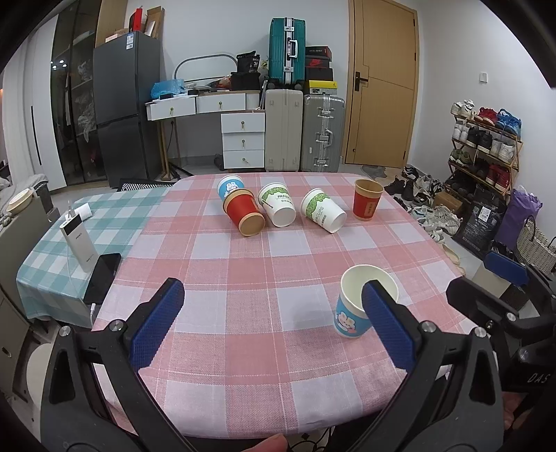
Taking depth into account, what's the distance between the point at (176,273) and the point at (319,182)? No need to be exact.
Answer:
52 cm
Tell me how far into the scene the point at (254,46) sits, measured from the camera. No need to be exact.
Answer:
156 cm
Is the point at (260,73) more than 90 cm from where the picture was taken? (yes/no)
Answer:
yes
